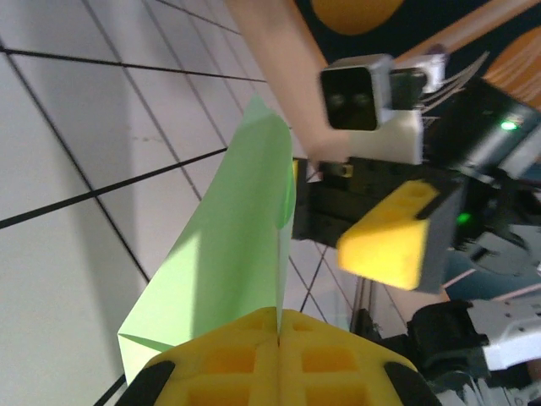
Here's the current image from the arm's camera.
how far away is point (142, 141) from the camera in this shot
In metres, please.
It's roughly 0.273 m from the lens.
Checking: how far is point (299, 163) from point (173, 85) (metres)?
I get 0.194 m.
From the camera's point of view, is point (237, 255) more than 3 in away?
yep
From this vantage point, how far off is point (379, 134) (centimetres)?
I'd say 21.6 cm.
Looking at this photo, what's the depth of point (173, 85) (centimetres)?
35.1 cm or so.
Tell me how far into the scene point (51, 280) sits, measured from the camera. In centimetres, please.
The camera is 17.0 cm from point (51, 280).
